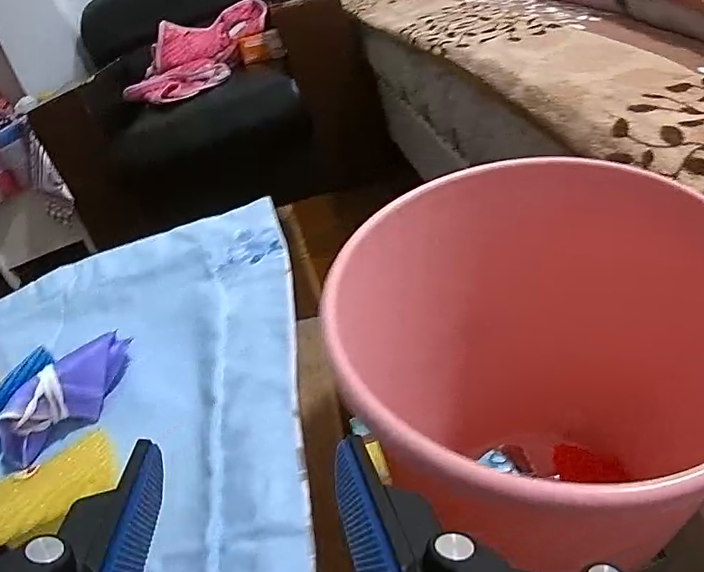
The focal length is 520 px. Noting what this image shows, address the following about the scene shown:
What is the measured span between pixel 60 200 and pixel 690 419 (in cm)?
148.2

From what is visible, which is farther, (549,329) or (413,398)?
(549,329)

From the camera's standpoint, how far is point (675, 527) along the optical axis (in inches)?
6.04

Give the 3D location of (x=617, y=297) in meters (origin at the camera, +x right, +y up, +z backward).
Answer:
(0.165, -0.004, -0.291)

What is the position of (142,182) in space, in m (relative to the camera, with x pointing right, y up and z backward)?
(-0.562, 0.291, -1.312)

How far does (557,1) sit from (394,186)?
2.377 feet

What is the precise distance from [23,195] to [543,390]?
151.3 cm

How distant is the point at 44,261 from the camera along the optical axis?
1.506m

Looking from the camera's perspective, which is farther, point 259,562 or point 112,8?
point 112,8

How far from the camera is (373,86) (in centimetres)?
128.5

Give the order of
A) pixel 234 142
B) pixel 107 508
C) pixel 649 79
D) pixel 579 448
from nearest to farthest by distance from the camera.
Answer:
pixel 107 508 < pixel 579 448 < pixel 649 79 < pixel 234 142

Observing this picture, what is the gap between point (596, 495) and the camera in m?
0.126

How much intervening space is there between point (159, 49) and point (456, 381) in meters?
1.451

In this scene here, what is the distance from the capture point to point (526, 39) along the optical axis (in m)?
0.590

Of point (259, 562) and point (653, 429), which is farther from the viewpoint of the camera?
point (653, 429)

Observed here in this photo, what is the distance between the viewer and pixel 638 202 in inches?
10.32

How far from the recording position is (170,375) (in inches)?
10.53

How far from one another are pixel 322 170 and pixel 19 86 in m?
1.386

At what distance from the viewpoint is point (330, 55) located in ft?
4.011

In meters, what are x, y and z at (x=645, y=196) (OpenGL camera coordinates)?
(0.169, 0.052, -0.258)

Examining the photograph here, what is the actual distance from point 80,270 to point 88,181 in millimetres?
1092

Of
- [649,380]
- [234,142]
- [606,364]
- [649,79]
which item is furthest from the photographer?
[234,142]

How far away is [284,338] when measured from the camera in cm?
25.8
